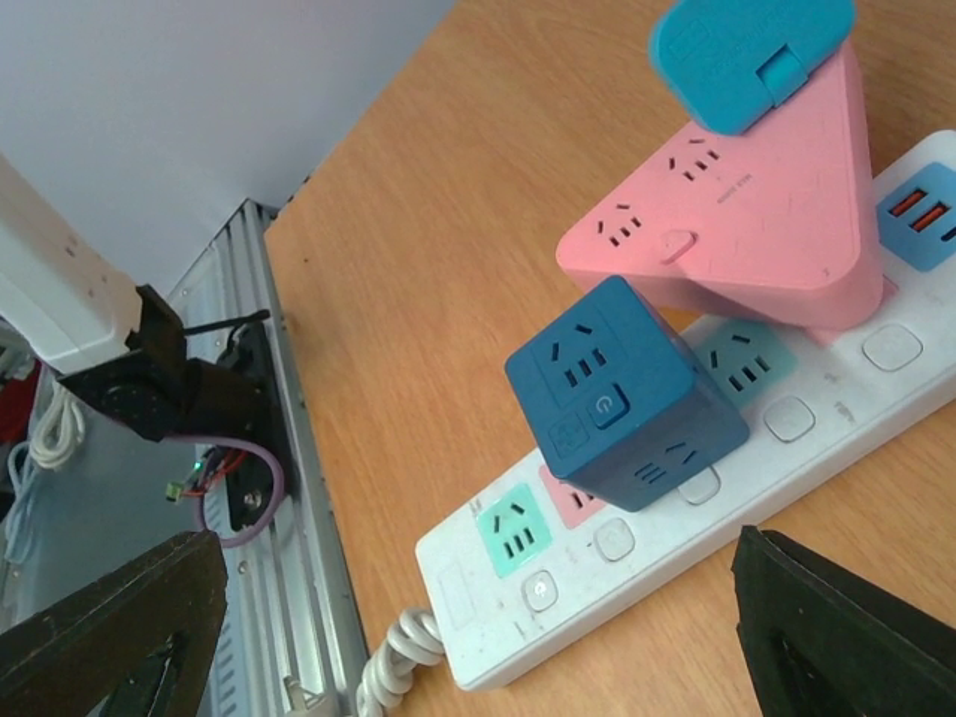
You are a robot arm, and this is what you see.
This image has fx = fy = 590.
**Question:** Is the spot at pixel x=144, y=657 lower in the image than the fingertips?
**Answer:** Yep.

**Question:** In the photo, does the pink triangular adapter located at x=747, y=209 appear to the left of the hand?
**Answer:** nope

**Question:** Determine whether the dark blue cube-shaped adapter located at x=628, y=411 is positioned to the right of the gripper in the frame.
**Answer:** yep

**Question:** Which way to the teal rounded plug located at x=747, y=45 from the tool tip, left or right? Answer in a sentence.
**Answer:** The lateral correction needed for the teal rounded plug located at x=747, y=45 is to the right.

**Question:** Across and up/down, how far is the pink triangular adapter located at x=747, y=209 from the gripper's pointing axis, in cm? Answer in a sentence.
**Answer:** To center the pink triangular adapter located at x=747, y=209 on the tool axis, the gripper moves 10.4 centimeters right and 2.4 centimeters up.

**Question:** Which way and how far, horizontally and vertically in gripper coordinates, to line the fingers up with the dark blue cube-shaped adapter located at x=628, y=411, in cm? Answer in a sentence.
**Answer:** The in-plane displacement from the gripper axis to the dark blue cube-shaped adapter located at x=628, y=411 amounts to 4.9 centimeters right and 2.9 centimeters down.

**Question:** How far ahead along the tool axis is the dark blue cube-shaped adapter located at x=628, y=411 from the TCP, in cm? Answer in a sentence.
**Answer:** The along-axis distance from the fingertips to the dark blue cube-shaped adapter located at x=628, y=411 works out to 9.5 centimeters.

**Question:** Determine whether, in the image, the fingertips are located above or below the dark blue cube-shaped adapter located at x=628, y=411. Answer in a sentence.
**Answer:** The fingertips appear below the dark blue cube-shaped adapter located at x=628, y=411 in the image.

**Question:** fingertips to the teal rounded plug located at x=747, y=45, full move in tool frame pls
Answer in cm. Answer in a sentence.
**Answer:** The TCP reaches the teal rounded plug located at x=747, y=45 after a tool-frame translation of 10.2 centimeters right, 8.1 centimeters up and 18.1 centimeters forward.

